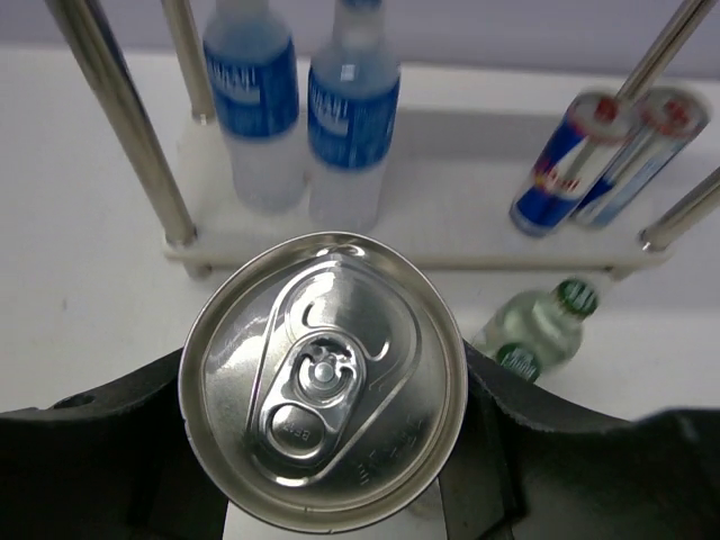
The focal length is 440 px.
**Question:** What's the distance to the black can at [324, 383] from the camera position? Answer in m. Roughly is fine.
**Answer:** 0.09 metres.

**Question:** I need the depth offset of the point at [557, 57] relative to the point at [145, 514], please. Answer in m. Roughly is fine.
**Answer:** 0.57 metres.

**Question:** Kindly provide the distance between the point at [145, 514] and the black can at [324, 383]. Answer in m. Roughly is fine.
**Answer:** 0.04 metres.

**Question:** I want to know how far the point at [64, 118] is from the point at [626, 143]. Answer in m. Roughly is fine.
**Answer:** 0.62 metres.

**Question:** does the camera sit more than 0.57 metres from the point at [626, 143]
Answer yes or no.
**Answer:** No.

